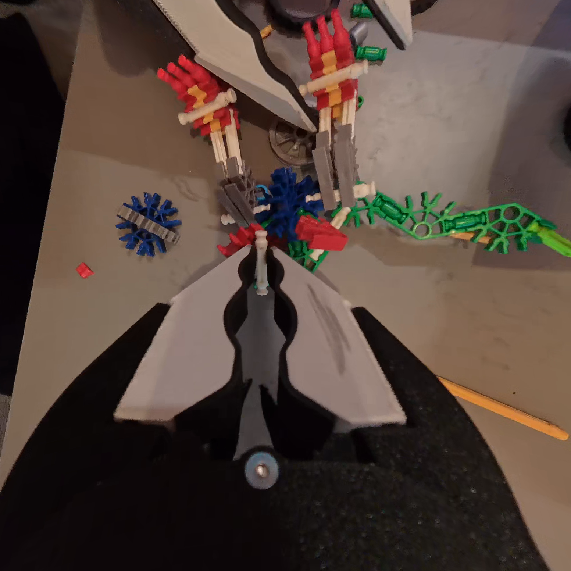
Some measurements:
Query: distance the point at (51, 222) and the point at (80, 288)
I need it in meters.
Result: 0.046
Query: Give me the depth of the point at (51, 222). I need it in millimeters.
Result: 175
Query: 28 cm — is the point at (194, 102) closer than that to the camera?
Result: Yes
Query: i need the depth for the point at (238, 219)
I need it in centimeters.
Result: 15.8
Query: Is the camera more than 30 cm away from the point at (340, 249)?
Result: No
